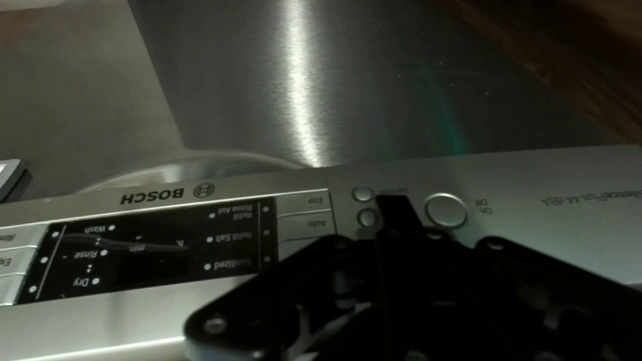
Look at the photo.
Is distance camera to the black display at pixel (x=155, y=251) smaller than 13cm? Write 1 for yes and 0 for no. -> 0
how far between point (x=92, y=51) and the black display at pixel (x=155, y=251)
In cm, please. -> 36.5cm
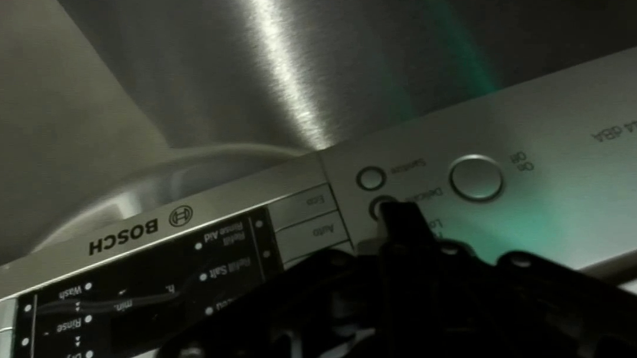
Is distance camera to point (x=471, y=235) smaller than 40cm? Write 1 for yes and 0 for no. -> 1
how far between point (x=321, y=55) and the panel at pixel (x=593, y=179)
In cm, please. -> 17.2cm
